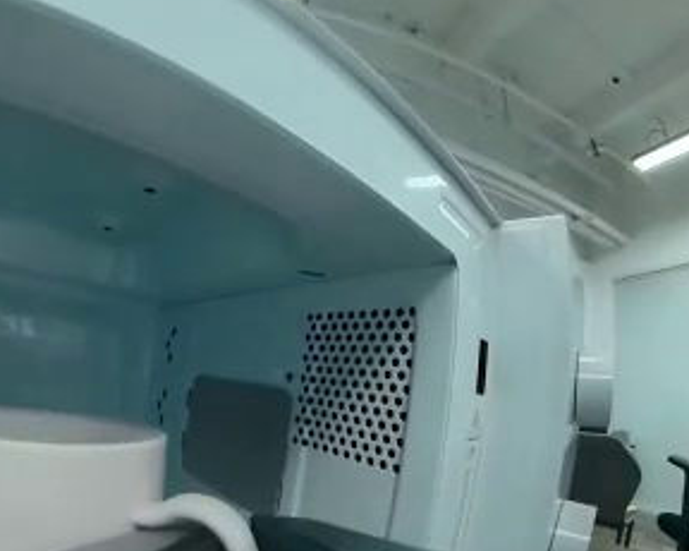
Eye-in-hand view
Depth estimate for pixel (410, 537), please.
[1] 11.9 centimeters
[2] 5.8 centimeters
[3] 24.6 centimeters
[1] 11.9 centimeters

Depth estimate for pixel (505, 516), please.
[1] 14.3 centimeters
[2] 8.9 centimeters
[1] 14.3 centimeters

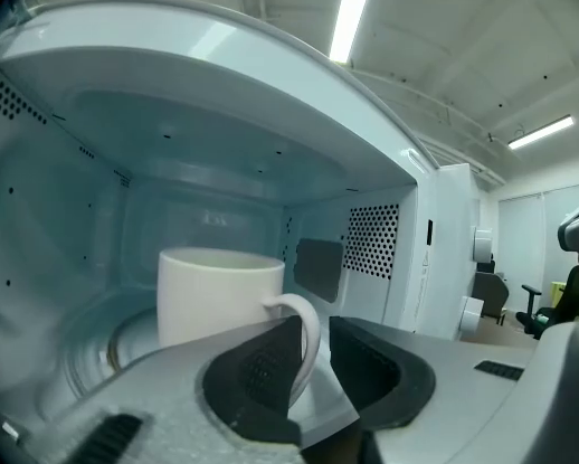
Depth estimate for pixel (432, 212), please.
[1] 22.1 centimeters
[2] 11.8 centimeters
[2] 11.8 centimeters

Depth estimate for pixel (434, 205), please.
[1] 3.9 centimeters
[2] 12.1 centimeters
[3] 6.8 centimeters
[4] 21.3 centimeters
[2] 12.1 centimeters

